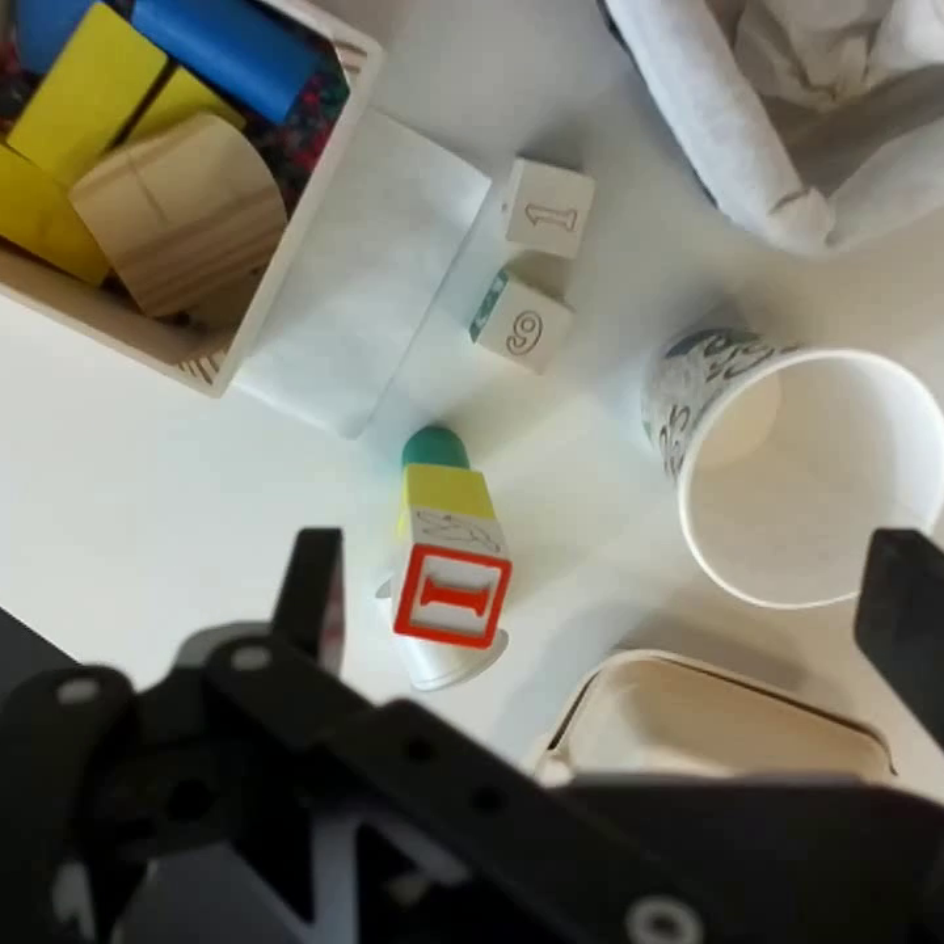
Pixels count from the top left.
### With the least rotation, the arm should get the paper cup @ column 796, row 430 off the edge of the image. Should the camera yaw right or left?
left

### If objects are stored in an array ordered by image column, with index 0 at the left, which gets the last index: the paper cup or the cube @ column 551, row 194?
the paper cup

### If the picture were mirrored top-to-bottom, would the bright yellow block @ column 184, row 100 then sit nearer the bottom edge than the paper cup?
yes

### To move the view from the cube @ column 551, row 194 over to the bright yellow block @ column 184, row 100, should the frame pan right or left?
left

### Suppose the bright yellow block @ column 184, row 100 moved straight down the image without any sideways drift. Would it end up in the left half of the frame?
yes

